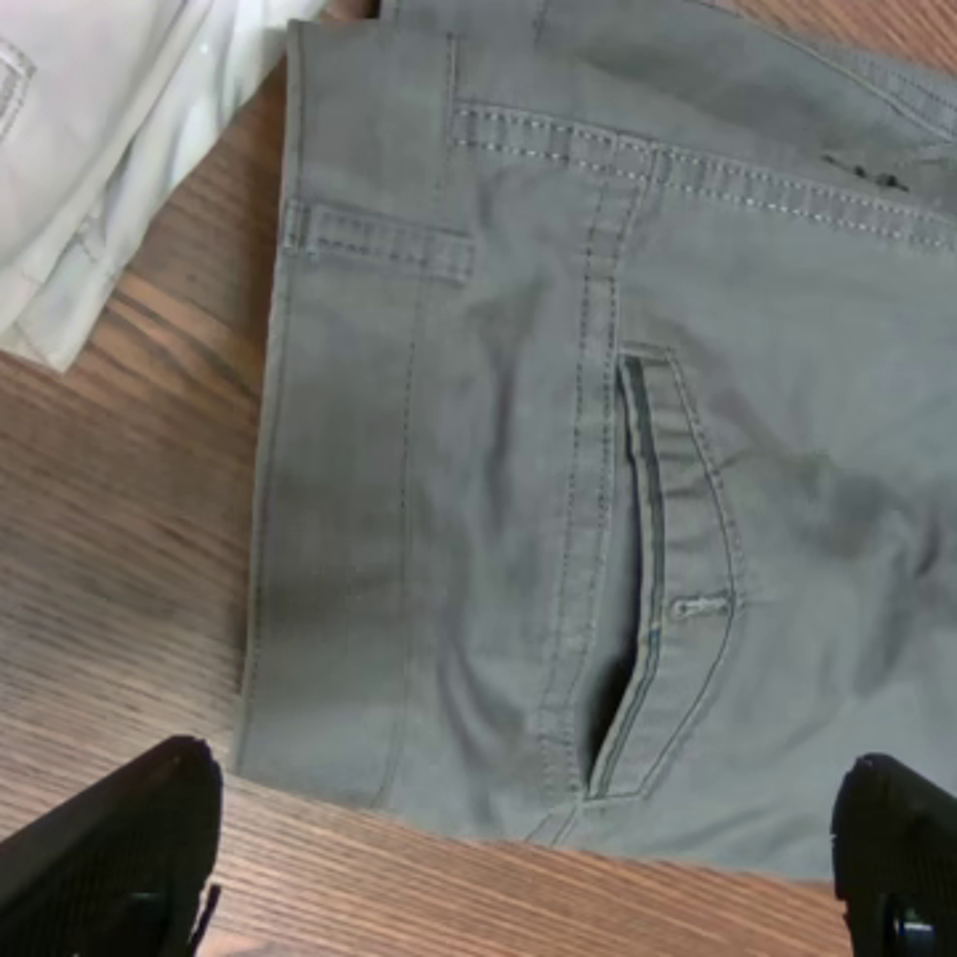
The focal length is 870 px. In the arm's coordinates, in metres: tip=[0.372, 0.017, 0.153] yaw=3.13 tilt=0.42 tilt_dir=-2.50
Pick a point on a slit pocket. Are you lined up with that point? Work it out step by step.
Slit pocket: at (652, 572)
Going straight down, the gripper lands at: (363, 529)
Offset right in the picture ≈ 0.071 m
Offset up in the picture ≈ -0.015 m
Picture right, in the arm's axes = (cos(yaw), sin(yaw)) = (cos(3.13), sin(3.13)) = (-1.000, 0.012)
Picture up, in the arm's axes = (-sin(yaw), cos(yaw)) = (-0.012, -1.000)
Move = offset right × picture right + offset up × picture up = 0.071 × (-1.000, 0.012) + (-0.015) × (-0.012, -1.000) = (-0.071, 0.016) m
Target = tip + move = (0.372, 0.017) + (-0.071, 0.016) = (0.301, 0.033) m
Length of the move = √((-0.071)² + 0.016²) = 0.073 m
Lined up (within 0.02 m)? 0.073 ≥ 0.02, so no
